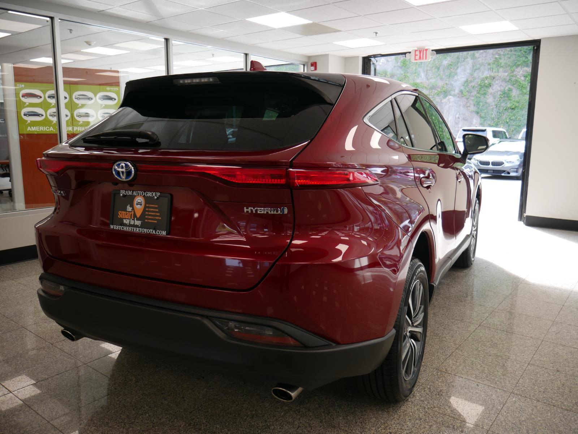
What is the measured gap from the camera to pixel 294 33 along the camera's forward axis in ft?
21.7

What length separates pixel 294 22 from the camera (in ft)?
19.5

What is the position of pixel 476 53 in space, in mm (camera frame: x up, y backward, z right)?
(8210, -22766, 9436)

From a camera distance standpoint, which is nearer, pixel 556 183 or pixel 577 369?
pixel 577 369

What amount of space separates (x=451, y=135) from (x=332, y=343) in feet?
7.29

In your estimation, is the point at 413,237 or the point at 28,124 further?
the point at 28,124

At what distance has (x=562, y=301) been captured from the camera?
3.26 m

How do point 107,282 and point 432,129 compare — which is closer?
point 107,282

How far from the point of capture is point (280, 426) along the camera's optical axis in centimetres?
174

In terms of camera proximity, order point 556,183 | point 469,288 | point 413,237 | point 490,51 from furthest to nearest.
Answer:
point 490,51 > point 556,183 > point 469,288 > point 413,237

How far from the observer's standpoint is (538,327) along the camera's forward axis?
276 centimetres

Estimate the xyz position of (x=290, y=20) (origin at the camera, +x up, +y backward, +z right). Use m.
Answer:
(2.53, -5.83, 0.02)

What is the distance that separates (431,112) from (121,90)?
4.57m

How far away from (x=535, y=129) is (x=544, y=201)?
3.38ft

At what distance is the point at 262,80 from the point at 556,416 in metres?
1.76

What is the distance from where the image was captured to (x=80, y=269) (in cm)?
156

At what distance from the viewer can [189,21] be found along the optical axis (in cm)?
577

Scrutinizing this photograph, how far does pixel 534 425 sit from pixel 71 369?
6.75 ft

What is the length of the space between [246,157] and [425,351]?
1.63m

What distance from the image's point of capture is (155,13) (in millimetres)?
5328

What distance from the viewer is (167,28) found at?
615 cm

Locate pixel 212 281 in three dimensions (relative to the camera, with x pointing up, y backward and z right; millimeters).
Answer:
(-191, -1342, -227)

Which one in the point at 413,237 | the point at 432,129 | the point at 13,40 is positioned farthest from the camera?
the point at 13,40
